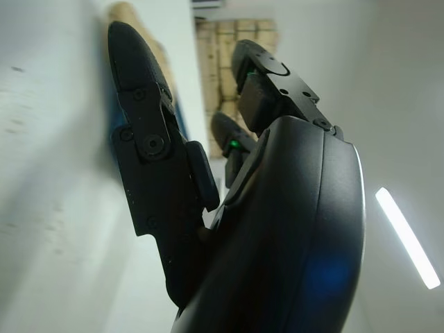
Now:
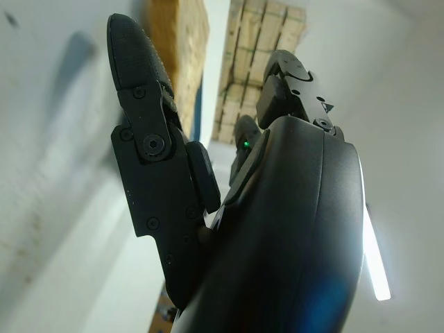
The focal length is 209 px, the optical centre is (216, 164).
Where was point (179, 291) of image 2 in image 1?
on the gripper
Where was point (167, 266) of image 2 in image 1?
on the gripper
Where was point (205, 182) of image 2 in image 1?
on the gripper
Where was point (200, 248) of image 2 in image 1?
on the gripper
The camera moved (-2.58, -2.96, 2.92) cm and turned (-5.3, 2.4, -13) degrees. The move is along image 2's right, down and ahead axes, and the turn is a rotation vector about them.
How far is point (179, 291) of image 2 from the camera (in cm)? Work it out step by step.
Match in image 1: it moves with the camera, so can't triangulate
Depth by eye: about 7.3 cm
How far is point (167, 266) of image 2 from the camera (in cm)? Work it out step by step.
Match in image 1: it moves with the camera, so can't triangulate
Depth by eye: about 7.3 cm
